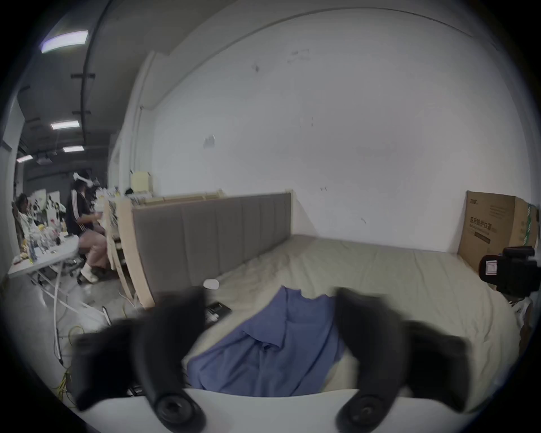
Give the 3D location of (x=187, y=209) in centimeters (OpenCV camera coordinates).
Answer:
(-29.4, -2.8, 51.7)

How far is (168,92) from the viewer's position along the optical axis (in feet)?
7.680

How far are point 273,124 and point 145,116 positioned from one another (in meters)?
3.930

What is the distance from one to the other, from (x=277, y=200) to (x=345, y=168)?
0.579 meters

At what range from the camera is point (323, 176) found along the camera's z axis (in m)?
1.193

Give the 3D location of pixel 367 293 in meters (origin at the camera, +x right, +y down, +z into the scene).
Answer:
(0.380, 0.298, 0.509)

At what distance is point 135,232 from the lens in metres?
0.356

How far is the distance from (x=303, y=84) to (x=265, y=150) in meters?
0.735

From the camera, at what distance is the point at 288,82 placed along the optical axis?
1163mm

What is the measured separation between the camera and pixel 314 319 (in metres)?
0.405

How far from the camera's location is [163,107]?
2.467m

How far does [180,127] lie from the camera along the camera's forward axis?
2118 mm

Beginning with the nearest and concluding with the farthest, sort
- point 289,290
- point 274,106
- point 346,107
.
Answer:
point 289,290, point 346,107, point 274,106

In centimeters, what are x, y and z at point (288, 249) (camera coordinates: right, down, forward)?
(11.1, 20.9, 101.1)

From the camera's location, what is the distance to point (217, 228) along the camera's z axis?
25.38 inches

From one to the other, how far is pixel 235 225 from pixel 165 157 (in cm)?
277.2

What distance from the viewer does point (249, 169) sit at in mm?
1538

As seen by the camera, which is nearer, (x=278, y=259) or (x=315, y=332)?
(x=315, y=332)

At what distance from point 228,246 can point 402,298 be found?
779mm

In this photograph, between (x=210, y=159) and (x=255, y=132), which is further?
(x=210, y=159)

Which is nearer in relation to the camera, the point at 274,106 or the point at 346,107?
the point at 346,107

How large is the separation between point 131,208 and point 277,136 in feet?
4.253

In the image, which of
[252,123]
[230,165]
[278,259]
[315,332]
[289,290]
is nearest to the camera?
[315,332]
